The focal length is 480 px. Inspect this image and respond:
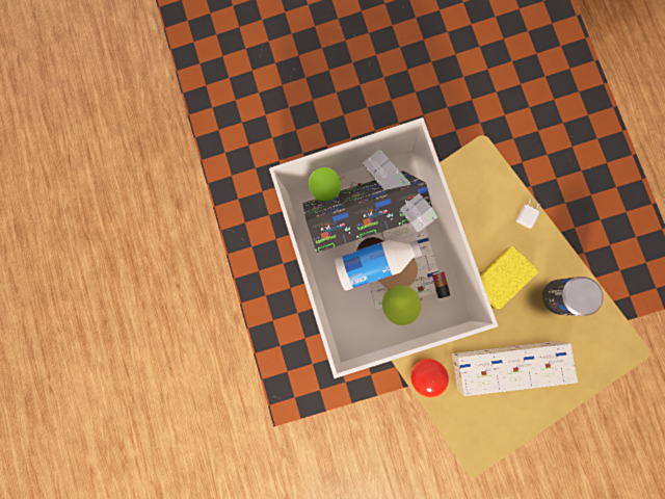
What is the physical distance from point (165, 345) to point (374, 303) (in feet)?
3.437

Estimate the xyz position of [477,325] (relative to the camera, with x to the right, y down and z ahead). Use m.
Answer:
(0.267, 0.141, 0.882)

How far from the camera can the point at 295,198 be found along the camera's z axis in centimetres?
105.6

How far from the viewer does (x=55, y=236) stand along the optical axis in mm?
1813

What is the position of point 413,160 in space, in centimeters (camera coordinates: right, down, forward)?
(17.6, -19.4, 104.9)

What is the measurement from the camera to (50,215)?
1824 millimetres

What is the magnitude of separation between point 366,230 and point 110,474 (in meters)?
1.460

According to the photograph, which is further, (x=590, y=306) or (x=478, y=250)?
(x=478, y=250)

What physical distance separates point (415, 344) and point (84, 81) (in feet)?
5.606

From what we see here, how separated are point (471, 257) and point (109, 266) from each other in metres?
1.427

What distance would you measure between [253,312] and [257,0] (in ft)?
2.369

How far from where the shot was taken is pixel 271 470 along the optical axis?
1.666 metres

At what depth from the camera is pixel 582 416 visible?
1622mm

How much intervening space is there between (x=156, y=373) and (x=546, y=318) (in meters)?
1.340

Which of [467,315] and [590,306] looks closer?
[590,306]

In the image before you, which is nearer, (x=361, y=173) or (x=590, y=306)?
(x=590, y=306)

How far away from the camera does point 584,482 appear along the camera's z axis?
1598mm

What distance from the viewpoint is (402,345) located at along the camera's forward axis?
95.3 centimetres

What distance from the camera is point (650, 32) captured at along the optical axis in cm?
175.8

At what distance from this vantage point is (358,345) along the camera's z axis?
1.011 meters

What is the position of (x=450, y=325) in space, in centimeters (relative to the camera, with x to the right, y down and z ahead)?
(24.7, 16.0, 100.4)
